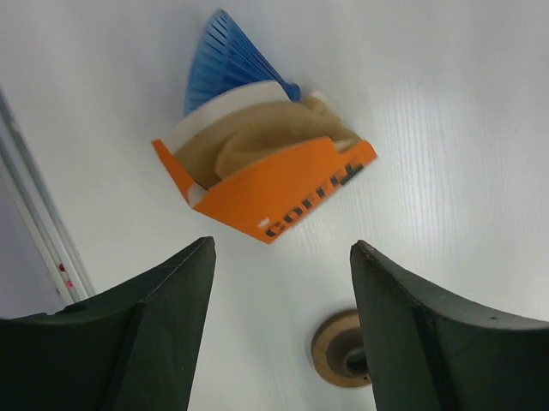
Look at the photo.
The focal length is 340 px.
**Question:** Looking at this photo, what's the depth of the tan coffee filters at x=257, y=142, in mm?
**Answer:** 245 mm

**Question:** Depth estimate for the point at x=281, y=269, please. In mm, please.
**Answer:** 355 mm

**Question:** distance camera the point at x=383, y=241
In mm, please.
**Answer:** 354 mm

**Question:** The point at x=383, y=262 or the point at x=52, y=115, which one's closer?
**Answer:** the point at x=383, y=262

**Question:** The point at x=223, y=197: less than 120 mm from camera? Answer yes or no.
**Answer:** no

